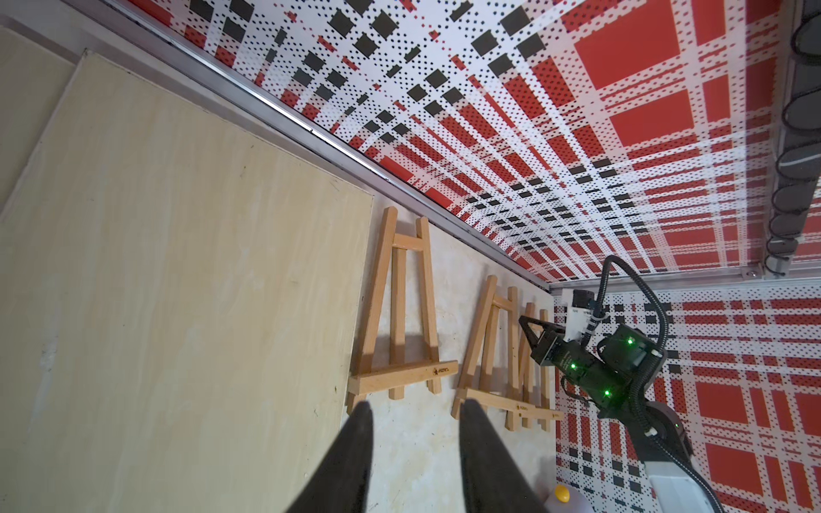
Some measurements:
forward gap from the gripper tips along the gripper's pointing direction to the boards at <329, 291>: 0.252 metres
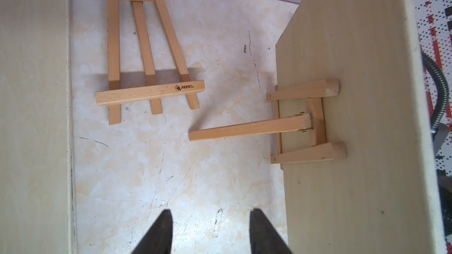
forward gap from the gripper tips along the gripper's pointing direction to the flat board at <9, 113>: 0.191 metres
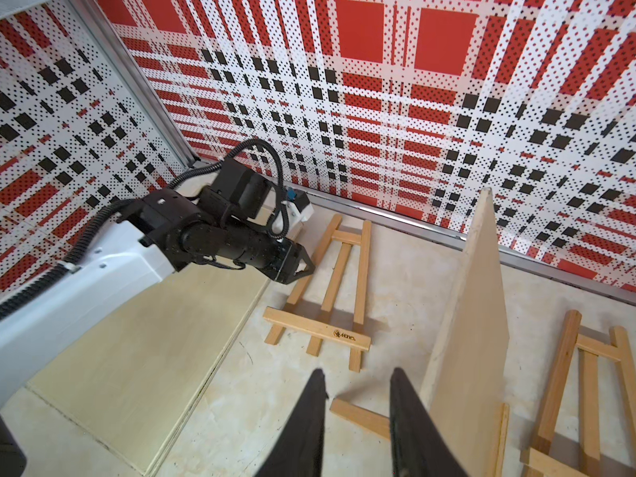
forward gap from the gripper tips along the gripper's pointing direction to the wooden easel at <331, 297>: 0.346 metres
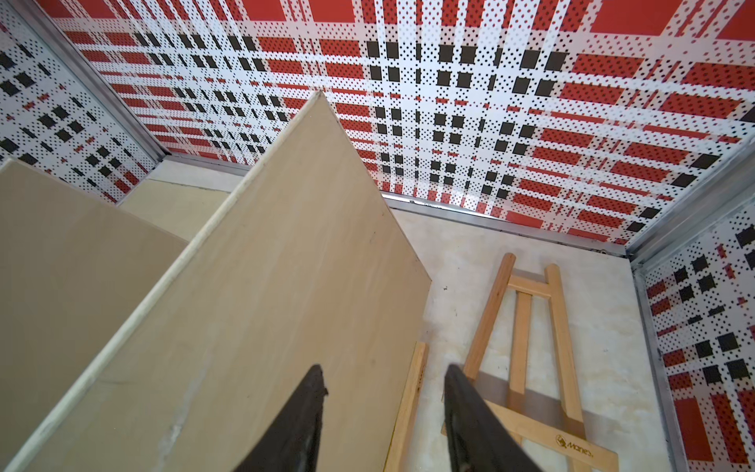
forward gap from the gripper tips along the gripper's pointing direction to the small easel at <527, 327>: 0.241 metres
